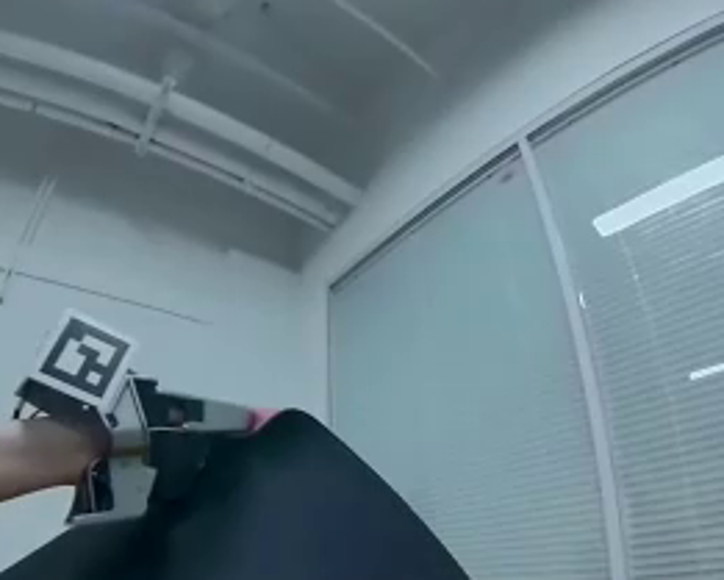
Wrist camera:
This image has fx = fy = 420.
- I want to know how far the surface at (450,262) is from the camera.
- 4.7 ft
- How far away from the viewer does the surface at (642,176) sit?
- 3.3 ft
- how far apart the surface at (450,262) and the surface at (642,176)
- 2.1 ft
